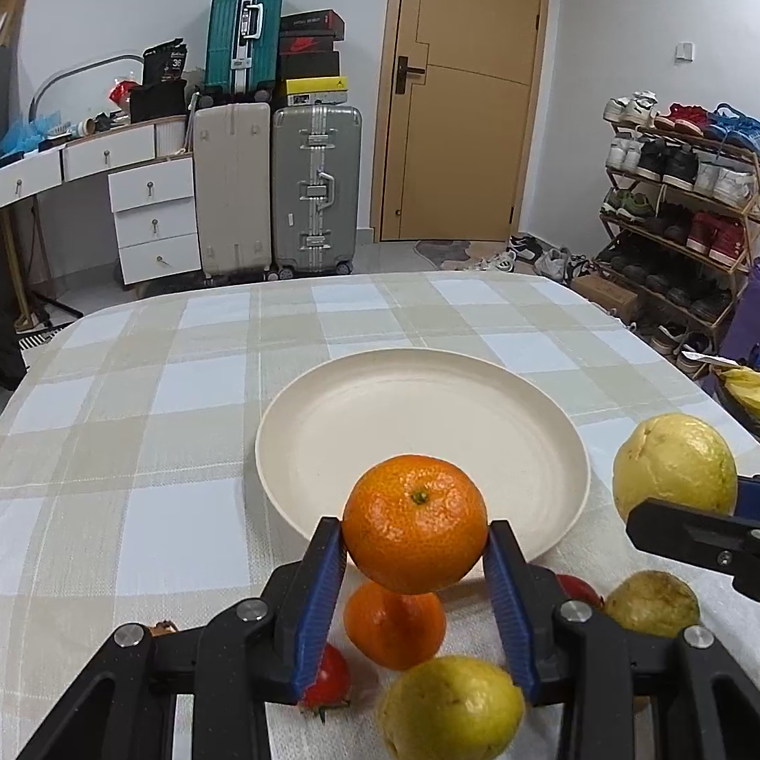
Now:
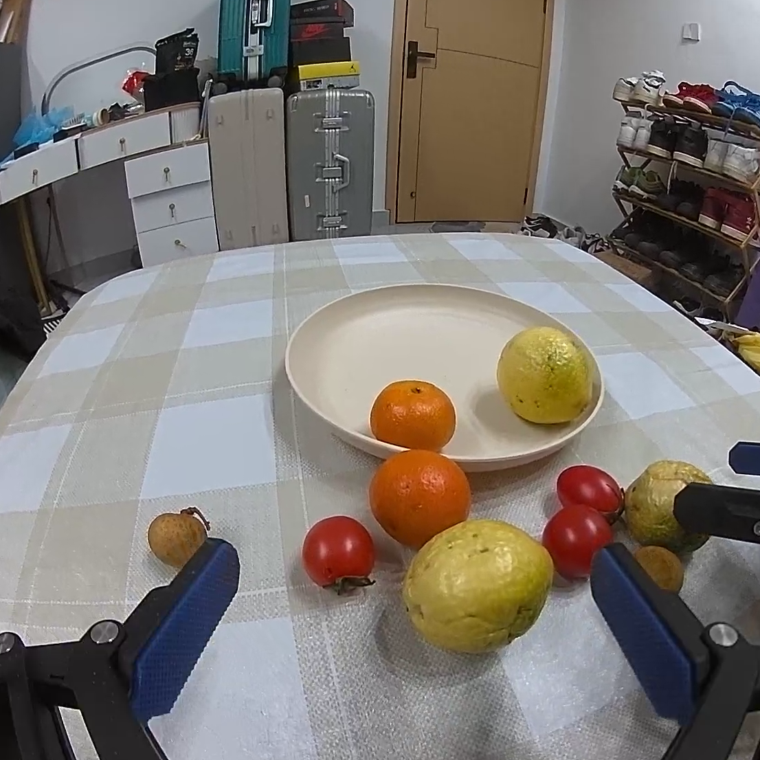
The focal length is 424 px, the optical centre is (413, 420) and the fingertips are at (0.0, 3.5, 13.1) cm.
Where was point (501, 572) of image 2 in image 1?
[472, 721]
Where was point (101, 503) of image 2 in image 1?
[77, 595]
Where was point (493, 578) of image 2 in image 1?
[464, 727]
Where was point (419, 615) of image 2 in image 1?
[393, 749]
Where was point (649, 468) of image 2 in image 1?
[630, 580]
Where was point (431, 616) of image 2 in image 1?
[404, 751]
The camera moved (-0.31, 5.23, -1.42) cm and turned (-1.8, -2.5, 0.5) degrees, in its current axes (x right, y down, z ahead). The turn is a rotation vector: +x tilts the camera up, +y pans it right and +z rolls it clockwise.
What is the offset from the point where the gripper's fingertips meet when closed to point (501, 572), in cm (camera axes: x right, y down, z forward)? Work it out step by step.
Match in image 1: (472, 721)
Lens distortion: too large to triangulate
Depth ≈ 14.4 cm
Right of the camera ≈ 3.2 cm
Down from the camera ≈ 5.5 cm
From the fingertips = (right, down, depth) − fingertips = (3.2, 5.5, 14.4) − (0.0, 3.5, 13.1) = (3.2, 2.0, 1.3) cm
Between the fingers? no
